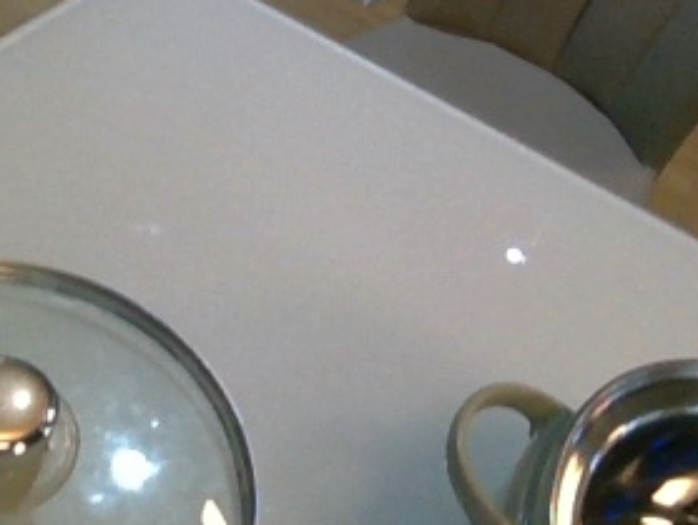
Can you tell how far the surface at (616, 84) is from the camera, in centimeters? A rough figure will do.
Answer:
150 centimetres
Would you say the surface at (11, 302) or the surface at (229, 229) is farther from the camera?
Answer:
The surface at (229, 229)
I'm wondering how far the surface at (563, 252) is from the surface at (86, 3). [centimeters] A rough figure will do.
Answer:
39 centimetres
